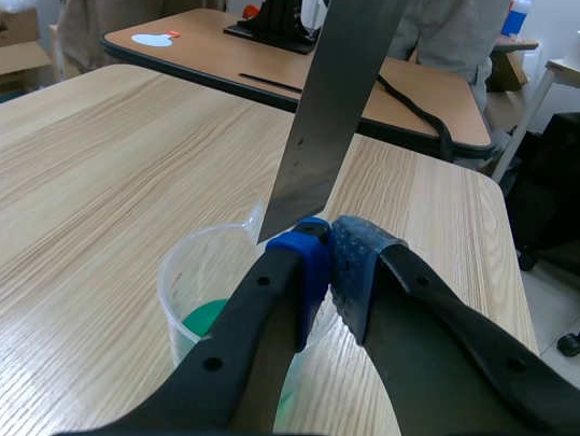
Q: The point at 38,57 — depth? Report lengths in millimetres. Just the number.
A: 1902
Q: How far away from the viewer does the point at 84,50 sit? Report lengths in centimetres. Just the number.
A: 100.3
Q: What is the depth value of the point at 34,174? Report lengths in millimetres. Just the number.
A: 406
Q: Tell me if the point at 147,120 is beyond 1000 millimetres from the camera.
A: nope
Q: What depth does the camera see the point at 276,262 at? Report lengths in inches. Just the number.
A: 3.9
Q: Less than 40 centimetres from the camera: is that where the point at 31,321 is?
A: yep
